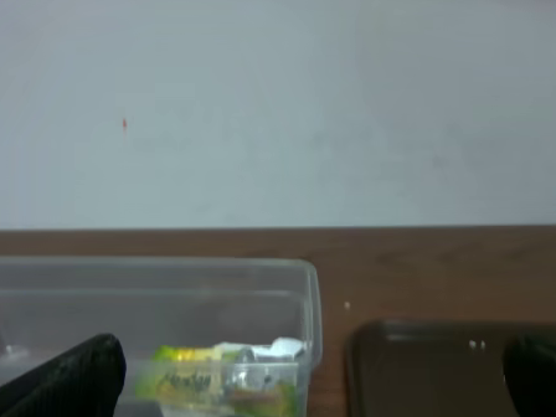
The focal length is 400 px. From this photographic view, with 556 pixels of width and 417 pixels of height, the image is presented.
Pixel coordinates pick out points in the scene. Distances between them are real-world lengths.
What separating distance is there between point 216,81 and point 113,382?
533 mm

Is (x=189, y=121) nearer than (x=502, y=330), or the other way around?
(x=502, y=330)

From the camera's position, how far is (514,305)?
1.517 ft

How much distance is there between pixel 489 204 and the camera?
648 mm

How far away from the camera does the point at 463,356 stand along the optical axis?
1.268 feet

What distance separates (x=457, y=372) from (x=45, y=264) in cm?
39.7

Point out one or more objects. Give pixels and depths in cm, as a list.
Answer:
- wrapper [221,372]: 27.0 cm
- tub [129,323]: 40.3 cm

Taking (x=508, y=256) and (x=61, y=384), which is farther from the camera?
(x=508, y=256)

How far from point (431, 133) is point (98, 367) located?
60.3 centimetres

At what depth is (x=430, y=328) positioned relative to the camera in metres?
0.423

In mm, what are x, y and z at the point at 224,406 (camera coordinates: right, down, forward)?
(-37, 139, 285)

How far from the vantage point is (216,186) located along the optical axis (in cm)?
63.6

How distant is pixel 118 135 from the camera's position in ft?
1.993

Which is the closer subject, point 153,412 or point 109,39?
point 153,412

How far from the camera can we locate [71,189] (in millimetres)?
637

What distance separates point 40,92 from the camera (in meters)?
0.585

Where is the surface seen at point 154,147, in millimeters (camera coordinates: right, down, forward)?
(-180, -90, 613)

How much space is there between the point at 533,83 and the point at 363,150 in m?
0.277
